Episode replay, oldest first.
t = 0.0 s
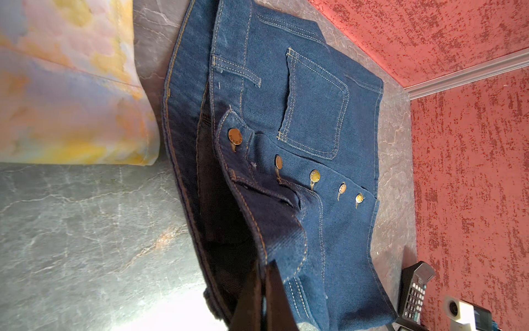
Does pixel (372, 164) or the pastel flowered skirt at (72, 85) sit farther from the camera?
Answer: pixel (372, 164)
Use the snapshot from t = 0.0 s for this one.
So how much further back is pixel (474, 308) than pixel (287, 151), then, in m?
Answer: 0.039
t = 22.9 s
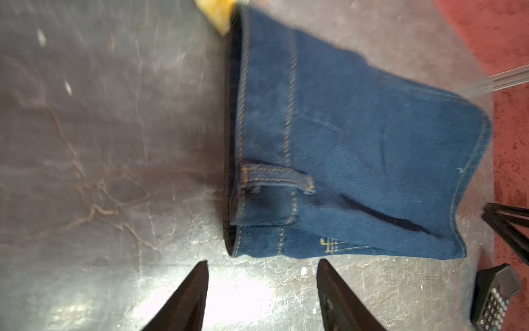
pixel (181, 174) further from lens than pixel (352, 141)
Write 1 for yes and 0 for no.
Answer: 0
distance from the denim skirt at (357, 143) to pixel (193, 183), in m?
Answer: 0.181
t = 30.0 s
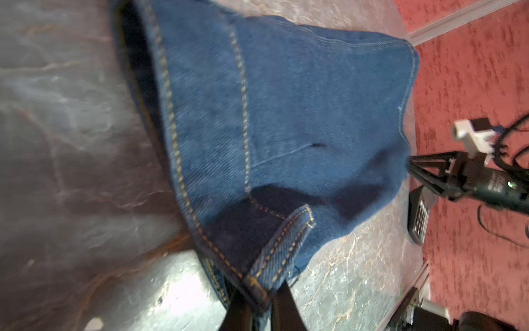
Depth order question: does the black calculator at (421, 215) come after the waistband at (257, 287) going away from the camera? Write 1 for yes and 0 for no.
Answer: 1
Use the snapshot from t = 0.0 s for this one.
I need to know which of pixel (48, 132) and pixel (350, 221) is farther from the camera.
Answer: pixel (350, 221)
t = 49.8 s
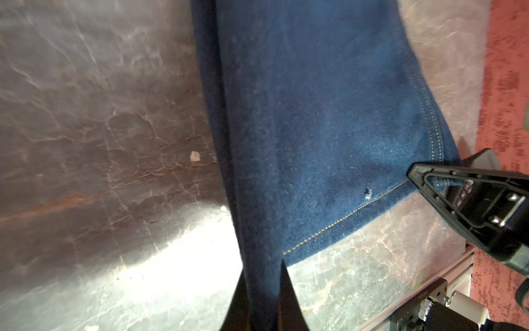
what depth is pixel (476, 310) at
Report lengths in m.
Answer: 0.382
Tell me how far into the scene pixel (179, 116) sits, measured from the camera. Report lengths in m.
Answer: 0.127
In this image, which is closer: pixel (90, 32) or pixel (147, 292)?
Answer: pixel (90, 32)
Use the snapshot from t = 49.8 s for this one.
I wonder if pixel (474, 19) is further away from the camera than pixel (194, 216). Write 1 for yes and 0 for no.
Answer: 1
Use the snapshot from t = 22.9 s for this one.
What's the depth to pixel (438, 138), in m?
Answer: 0.305
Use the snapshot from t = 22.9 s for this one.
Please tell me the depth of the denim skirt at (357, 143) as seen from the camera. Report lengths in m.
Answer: 0.214
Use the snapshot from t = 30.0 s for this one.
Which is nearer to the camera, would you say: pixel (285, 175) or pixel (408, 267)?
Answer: pixel (285, 175)
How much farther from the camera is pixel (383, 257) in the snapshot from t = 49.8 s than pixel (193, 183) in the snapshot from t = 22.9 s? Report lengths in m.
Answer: 0.125
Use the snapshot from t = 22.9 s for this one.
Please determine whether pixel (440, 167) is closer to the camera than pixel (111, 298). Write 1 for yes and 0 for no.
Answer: 0
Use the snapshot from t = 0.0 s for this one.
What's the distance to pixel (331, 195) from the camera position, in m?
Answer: 0.307
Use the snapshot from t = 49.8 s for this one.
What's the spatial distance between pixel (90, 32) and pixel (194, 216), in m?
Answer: 0.118
